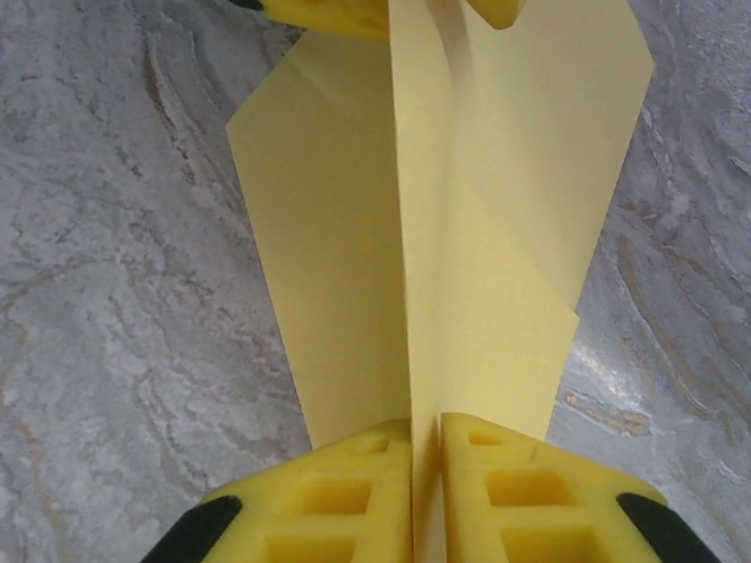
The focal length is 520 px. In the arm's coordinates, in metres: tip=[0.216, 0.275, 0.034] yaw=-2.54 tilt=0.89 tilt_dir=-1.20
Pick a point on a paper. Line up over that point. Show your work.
Paper: pixel (476, 193)
Where the gripper would land: (430, 441)
Error right in the picture ~ 0.018 m
Error up in the picture ~ 0.062 m
Picture right, in the arm's axes = (cos(yaw), sin(yaw)) = (cos(-2.54), sin(-2.54)) = (-0.824, -0.566)
Picture up, in the arm's axes = (-sin(yaw), cos(yaw)) = (0.566, -0.824)
Move = error right * picture right + error up * picture up = 0.018 * (-0.824, -0.566) + 0.062 * (0.566, -0.824) = (0.020, -0.061) m
Target = tip + move = (0.216, 0.275) + (0.020, -0.061) = (0.236, 0.214) m
Distance to move = sqrt(0.020**2 + (-0.061)**2) = 0.064 m
Lined up before moving (within 0.02 m)? 0.064 >= 0.02, so no
